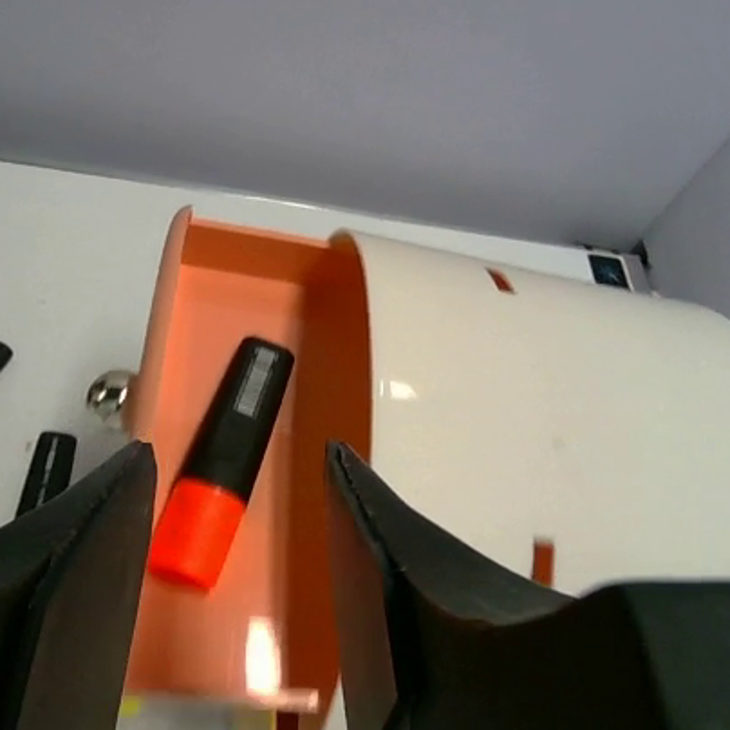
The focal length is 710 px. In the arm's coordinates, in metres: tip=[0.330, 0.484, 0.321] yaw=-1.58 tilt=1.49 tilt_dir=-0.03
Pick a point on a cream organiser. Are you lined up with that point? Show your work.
Cream organiser: pixel (559, 425)
Going straight down, the gripper lands at: (177, 615)
Offset right in the picture: about 0.111 m
Offset up in the picture: about 0.045 m
Picture right, in the arm's axes = (cos(yaw), sin(yaw)) = (cos(-1.58), sin(-1.58)) = (-0.009, -1.000)
Picture up, in the arm's axes = (-sin(yaw), cos(yaw)) = (1.000, -0.009)
Move = offset right * picture right + offset up * picture up = 0.111 * (-0.009, -1.000) + 0.045 * (1.000, -0.009) = (0.044, -0.111) m
Target = tip + move = (0.330, 0.484) + (0.044, -0.111) = (0.374, 0.373) m
Distance to move = sqrt(0.044^2 + (-0.111)^2) = 0.119 m
Lined up (within 0.02 m)? 0.119 >= 0.02, so no
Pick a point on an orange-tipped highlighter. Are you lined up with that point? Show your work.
Orange-tipped highlighter: pixel (223, 459)
Going straight down, the gripper lands at: (177, 615)
Offset right in the picture: about 0.011 m
Offset up in the picture: about 0.053 m
Picture right, in the arm's axes = (cos(yaw), sin(yaw)) = (cos(-1.58), sin(-1.58)) = (-0.009, -1.000)
Picture up, in the arm's axes = (-sin(yaw), cos(yaw)) = (1.000, -0.009)
Move = offset right * picture right + offset up * picture up = 0.011 * (-0.009, -1.000) + 0.053 * (1.000, -0.009) = (0.053, -0.011) m
Target = tip + move = (0.330, 0.484) + (0.053, -0.011) = (0.383, 0.473) m
Distance to move = sqrt(0.053^2 + (-0.011)^2) = 0.054 m
Lined up (within 0.02 m)? 0.054 >= 0.02, so no
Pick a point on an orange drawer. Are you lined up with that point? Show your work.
Orange drawer: pixel (232, 299)
Going straight down, the gripper lands at: (177, 615)
Offset right in the picture: about 0.013 m
Offset up in the picture: about 0.138 m
Picture right, in the arm's axes = (cos(yaw), sin(yaw)) = (cos(-1.58), sin(-1.58)) = (-0.009, -1.000)
Picture up, in the arm's axes = (-sin(yaw), cos(yaw)) = (1.000, -0.009)
Move = offset right * picture right + offset up * picture up = 0.013 * (-0.009, -1.000) + 0.138 * (1.000, -0.009) = (0.138, -0.014) m
Target = tip + move = (0.330, 0.484) + (0.138, -0.014) = (0.468, 0.470) m
Distance to move = sqrt(0.138^2 + (-0.014)^2) = 0.139 m
Lined up (within 0.02 m)? 0.139 >= 0.02, so no
